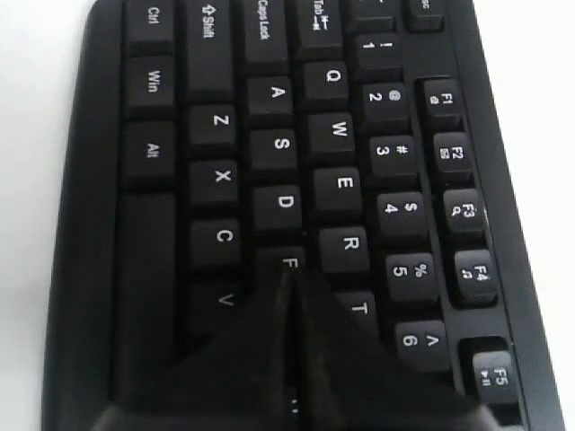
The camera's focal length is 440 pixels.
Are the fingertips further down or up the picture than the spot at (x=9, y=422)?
up

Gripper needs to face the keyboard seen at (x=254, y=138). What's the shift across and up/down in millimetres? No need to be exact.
11 mm to the left, 42 mm up

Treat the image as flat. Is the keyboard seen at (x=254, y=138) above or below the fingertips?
above

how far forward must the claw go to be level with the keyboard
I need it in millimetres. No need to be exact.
38 mm

